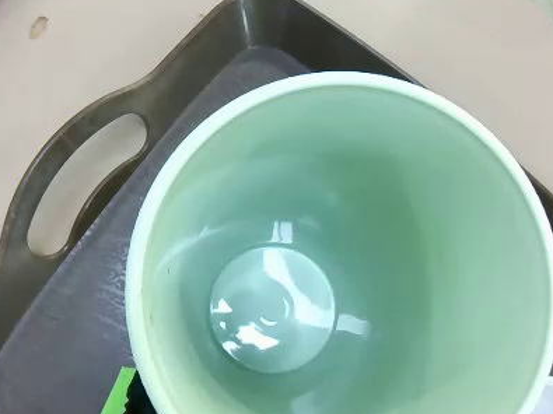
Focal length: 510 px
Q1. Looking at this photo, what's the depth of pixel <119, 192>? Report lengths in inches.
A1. around 10 in

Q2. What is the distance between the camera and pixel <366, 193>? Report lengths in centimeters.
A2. around 13 cm

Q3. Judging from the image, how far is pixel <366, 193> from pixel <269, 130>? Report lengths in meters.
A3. around 0.04 m

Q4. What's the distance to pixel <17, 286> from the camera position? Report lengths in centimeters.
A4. around 22 cm

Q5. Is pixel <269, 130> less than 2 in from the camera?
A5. no

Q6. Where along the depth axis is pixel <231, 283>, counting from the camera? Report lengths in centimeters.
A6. around 21 cm

